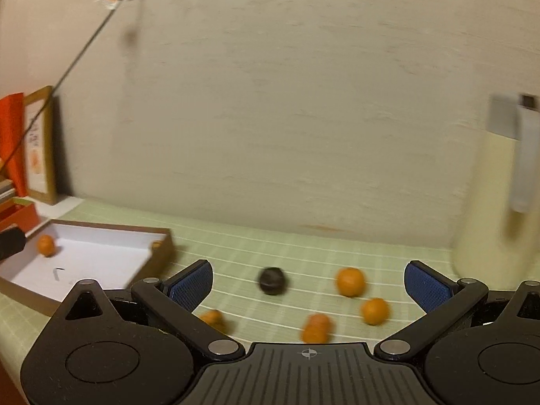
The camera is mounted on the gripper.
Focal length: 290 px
- If the gripper were directly over the tall cream bottle near 502,196 but should be over the dark round fruit near 273,280, which way should it shift to correct the error, left or right?
- Left
- To make the tall cream bottle near 502,196's bounding box enclose the dark round fruit near 273,280 as well, do you extend it on the right or left side?
- Left
- If arms enter from the left and right edges of the photo and the nearer arm always does the grasp, should the left arm take the shallow white-lined box near 98,255?
- Yes
- Would a line sliding down from the top of the photo reach the dark round fruit near 273,280 before the tall cream bottle near 502,196?
- No
